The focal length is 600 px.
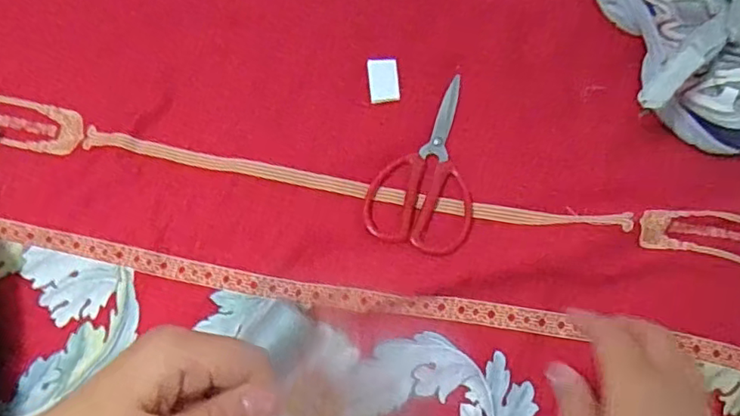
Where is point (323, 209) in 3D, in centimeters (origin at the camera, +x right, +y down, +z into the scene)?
(-3.7, 0.1, 46.3)

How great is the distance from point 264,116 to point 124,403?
11.37 inches

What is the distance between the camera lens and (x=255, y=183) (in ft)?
1.532

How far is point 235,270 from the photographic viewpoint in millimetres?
457

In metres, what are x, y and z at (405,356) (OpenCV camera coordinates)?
(0.026, 0.108, 0.436)

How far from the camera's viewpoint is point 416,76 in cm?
48.6

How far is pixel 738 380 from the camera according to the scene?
0.429m

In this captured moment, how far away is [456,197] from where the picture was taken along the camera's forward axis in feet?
1.511

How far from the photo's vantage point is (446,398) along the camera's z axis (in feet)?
1.400

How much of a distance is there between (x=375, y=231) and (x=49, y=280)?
25.6cm

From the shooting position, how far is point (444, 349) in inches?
17.09

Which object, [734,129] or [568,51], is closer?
[734,129]

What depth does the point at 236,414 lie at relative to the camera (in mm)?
257

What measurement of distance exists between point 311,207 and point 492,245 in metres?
0.140

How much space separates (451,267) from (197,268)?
0.639ft

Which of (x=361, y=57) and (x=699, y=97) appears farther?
(x=361, y=57)

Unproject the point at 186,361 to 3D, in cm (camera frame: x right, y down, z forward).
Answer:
(-7.8, 6.6, 25.2)

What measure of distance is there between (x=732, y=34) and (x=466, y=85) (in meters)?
0.180

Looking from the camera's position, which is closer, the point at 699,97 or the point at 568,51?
the point at 699,97

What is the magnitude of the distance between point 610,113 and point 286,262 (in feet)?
0.908

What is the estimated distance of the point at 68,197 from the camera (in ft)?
1.536
